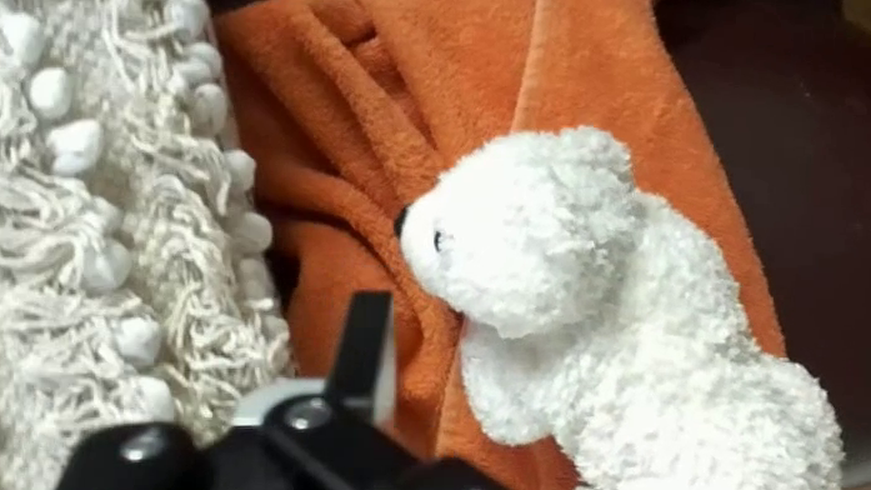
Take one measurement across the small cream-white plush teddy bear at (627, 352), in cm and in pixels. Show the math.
True span ≈ 9.4 cm
Opposite edges: (503, 443), (732, 276)
Span in the image = √((732 - 503)² + (443 - 276)²) = 283 px
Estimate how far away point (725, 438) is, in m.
0.264
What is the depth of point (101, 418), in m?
0.257
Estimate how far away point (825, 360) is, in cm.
36.3
